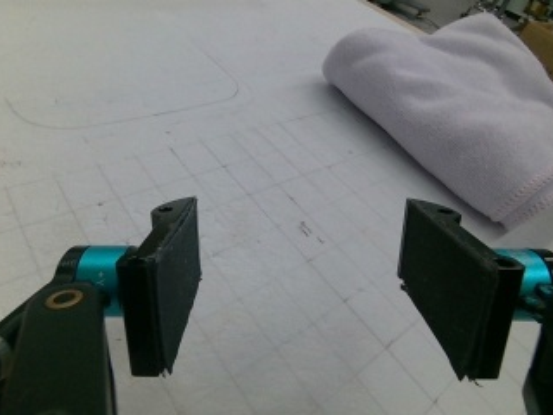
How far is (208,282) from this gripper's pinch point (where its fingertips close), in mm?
54

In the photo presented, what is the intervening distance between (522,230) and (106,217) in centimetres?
23.6

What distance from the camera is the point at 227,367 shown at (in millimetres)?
126

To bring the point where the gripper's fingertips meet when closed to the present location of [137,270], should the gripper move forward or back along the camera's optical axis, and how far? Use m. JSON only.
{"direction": "back", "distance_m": 0.046}

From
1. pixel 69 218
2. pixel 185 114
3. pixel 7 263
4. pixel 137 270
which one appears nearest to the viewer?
pixel 137 270

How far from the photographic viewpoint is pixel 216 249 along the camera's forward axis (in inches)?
6.30

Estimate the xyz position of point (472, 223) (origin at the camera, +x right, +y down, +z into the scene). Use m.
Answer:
(0.116, 0.010, 0.226)

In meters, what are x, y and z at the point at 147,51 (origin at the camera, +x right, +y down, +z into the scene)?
(-0.095, -0.116, 0.272)

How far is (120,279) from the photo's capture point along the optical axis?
6.8cm

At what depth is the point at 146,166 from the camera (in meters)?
0.185

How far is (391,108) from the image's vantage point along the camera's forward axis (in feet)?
0.834

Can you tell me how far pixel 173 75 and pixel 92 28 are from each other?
0.083 m

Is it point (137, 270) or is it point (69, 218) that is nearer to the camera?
point (137, 270)

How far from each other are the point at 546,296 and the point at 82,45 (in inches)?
11.49

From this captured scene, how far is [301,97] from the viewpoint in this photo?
0.924ft

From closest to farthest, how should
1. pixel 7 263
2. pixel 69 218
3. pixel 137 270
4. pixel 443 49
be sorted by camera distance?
pixel 137 270, pixel 7 263, pixel 69 218, pixel 443 49

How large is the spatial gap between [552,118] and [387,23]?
0.315m

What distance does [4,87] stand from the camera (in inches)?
7.91

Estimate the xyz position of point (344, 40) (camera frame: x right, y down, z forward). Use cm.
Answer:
(4.9, -12.0, 26.9)

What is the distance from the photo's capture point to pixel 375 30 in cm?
27.0

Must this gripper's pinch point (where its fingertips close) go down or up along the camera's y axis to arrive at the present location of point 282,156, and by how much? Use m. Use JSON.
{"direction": "up", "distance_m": 0.036}

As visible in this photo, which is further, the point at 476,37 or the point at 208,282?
the point at 476,37

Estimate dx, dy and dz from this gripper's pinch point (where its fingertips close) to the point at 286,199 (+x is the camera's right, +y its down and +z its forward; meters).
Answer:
(-0.002, -0.010, 0.082)

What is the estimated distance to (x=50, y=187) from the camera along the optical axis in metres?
0.161

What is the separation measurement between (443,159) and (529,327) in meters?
0.106

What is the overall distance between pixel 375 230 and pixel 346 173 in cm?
4.5
